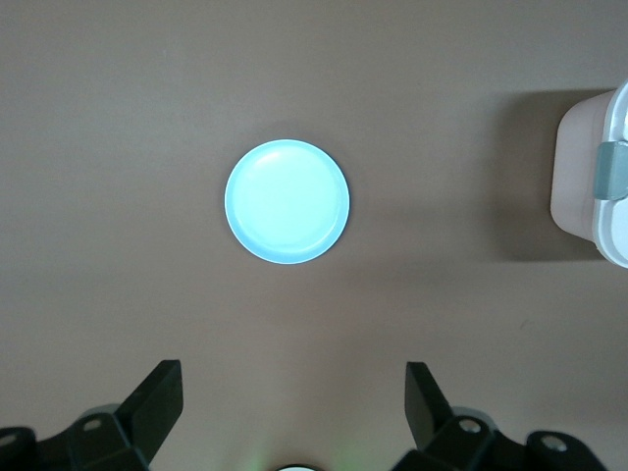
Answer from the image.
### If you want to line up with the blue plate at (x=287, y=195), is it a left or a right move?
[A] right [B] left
B

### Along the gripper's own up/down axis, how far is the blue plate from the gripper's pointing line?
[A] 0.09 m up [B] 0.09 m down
A

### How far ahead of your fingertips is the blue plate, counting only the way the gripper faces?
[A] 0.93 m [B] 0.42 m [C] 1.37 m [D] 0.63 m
B

